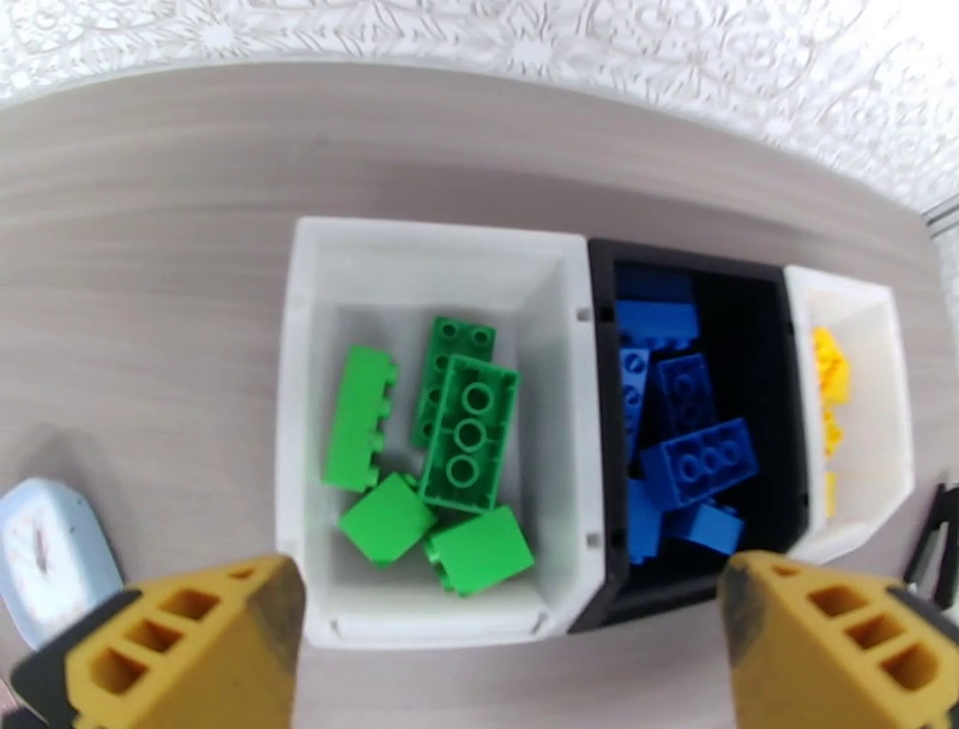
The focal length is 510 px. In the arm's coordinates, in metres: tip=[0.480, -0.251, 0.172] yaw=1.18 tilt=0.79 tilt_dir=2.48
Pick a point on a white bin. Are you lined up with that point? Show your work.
White bin: at (371, 282)
Spot straight below the gripper: (428, 532)
Gap right in the picture ≈ -0.032 m
Gap up in the picture ≈ 0.112 m
Picture right, in the arm's axes = (cos(yaw), sin(yaw)) = (cos(1.18), sin(1.18)) = (0.381, 0.925)
Picture up, in the arm's axes = (-sin(yaw), cos(yaw)) = (-0.925, 0.381)
Move = gap right × picture right + gap up × picture up = -0.032 × (0.381, 0.925) + 0.112 × (-0.925, 0.381) = (-0.116, 0.013) m
Target = tip + move = (0.480, -0.251) + (-0.116, 0.013) = (0.364, -0.238) m
Distance to move = √((-0.116)² + 0.013²) = 0.117 m
Lined up (within 0.02 m)? 0.117 ≥ 0.02, so no
